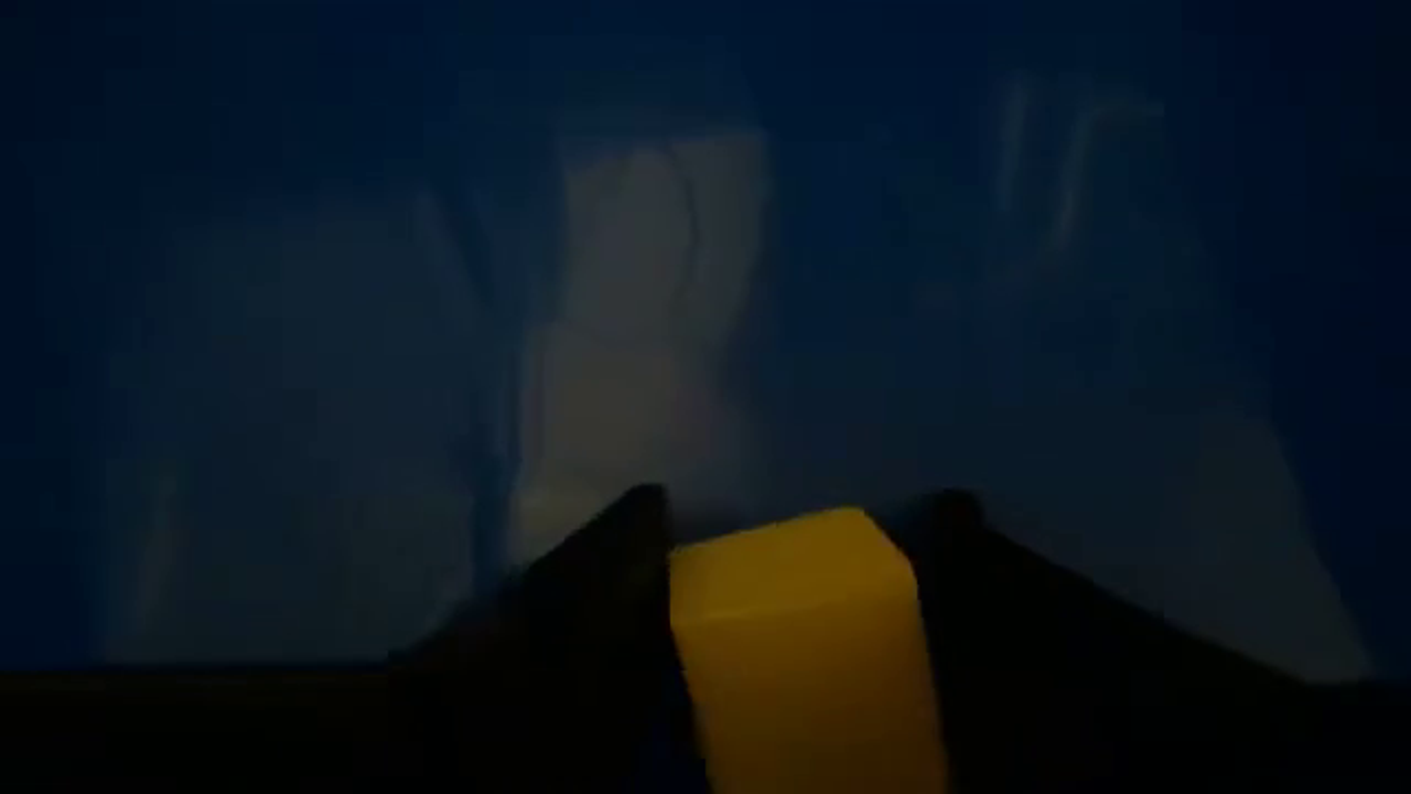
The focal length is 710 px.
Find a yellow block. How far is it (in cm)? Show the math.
Location: (796, 609)
Opposite edges: (688, 688), (924, 643)
Apparent size = √((924 − 688)² + (688 − 643)²) = 240 px
Actual size ≈ 3.0 cm
Depth = focal length × actual size ÷ apparent size = 710 × 3.0 ÷ 240 = 8.9 cm
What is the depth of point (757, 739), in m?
0.089
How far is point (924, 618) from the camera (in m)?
0.092
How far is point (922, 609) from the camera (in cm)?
9.4
